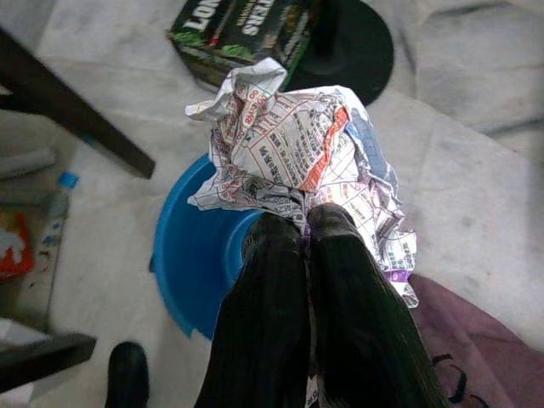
The camera is separated from the crumpled newspaper located at [297, 144] by 4 inches.
The spot at [500, 336] sits 21 inches from the camera.
Looking through the camera, the spot at [501, 248] is about 24 inches away.
The camera's distance to the spot at [473, 354] comes out to 16 inches.
Between the spot at [30, 25] and the spot at [237, 138], the object deeper in the scene is the spot at [30, 25].
The estimated depth of the spot at [240, 127] from the camera is 4 inches.
